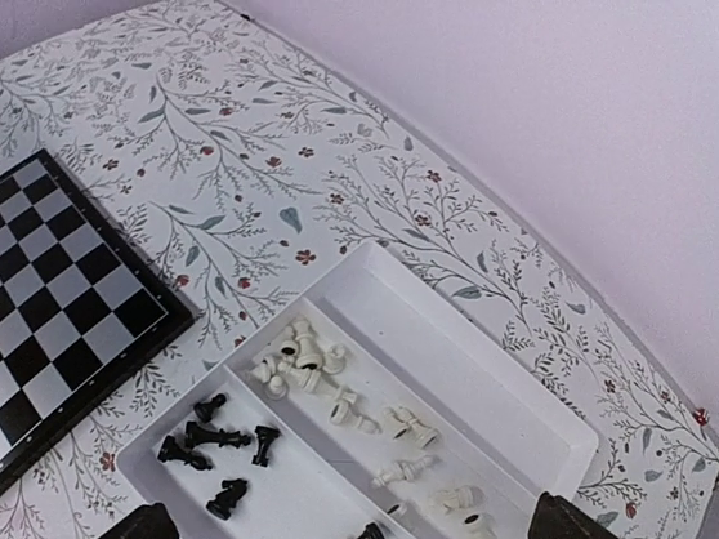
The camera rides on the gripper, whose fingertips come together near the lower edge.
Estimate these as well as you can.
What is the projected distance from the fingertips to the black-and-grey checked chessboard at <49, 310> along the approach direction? 21 centimeters
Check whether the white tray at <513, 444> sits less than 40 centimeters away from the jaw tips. yes
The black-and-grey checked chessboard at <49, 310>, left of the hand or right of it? left
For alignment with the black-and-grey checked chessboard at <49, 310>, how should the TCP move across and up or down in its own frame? left: 24 centimeters, then down: 4 centimeters
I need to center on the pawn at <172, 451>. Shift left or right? left
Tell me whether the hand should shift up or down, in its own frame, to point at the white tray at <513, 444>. down
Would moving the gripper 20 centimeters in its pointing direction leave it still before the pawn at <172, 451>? no
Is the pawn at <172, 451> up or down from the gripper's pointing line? down
